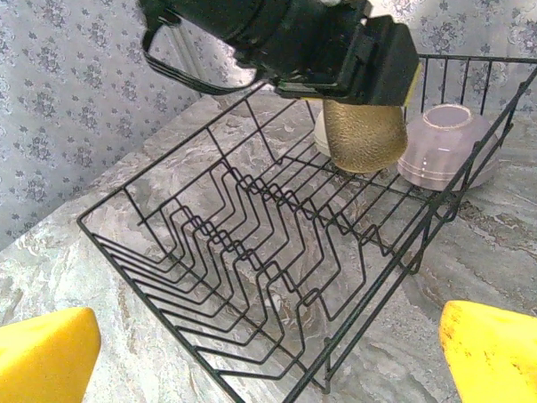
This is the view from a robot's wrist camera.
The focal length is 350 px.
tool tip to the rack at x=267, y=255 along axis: 11.4 in
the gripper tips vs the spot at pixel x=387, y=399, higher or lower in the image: higher
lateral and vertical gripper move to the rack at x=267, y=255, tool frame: right: 0.1 in, then down: 7.4 in
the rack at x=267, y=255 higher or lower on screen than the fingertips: higher
